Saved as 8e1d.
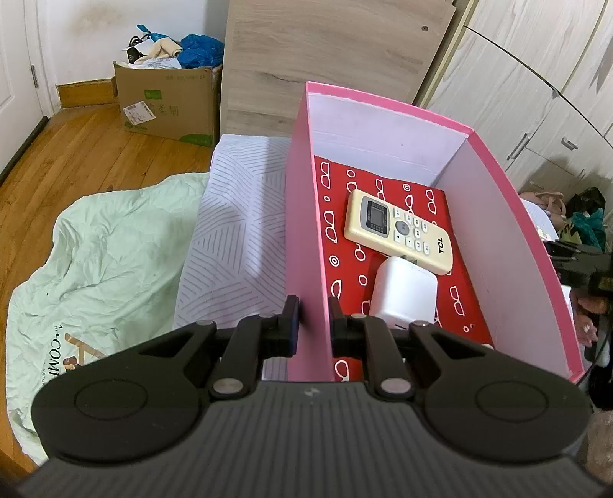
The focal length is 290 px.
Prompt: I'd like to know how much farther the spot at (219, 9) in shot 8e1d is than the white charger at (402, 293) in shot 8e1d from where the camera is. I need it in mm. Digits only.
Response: 451

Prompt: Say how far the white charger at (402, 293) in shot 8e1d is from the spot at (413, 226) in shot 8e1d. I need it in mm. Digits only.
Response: 90

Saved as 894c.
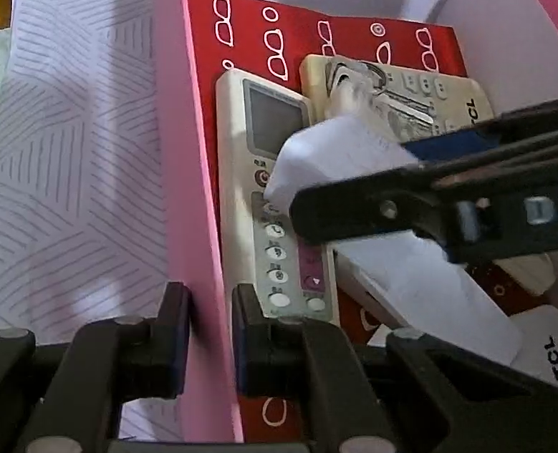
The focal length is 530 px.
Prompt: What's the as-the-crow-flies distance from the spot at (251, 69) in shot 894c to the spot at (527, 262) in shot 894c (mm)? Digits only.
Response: 174

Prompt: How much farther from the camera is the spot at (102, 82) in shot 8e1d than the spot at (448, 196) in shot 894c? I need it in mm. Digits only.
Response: 658

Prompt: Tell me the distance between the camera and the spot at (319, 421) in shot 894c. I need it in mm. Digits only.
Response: 72

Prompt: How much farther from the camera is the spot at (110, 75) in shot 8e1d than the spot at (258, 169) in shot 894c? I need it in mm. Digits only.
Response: 562

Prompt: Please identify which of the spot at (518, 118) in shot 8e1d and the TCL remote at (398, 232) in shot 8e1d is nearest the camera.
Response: TCL remote at (398, 232) in shot 8e1d

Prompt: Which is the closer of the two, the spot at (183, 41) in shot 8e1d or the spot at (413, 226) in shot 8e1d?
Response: spot at (413, 226) in shot 8e1d

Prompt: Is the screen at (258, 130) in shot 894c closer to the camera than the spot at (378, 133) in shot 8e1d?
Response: yes

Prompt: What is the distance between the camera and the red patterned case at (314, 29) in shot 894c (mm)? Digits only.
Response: 308

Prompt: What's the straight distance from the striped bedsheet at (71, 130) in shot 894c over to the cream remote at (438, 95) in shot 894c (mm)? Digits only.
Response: 208

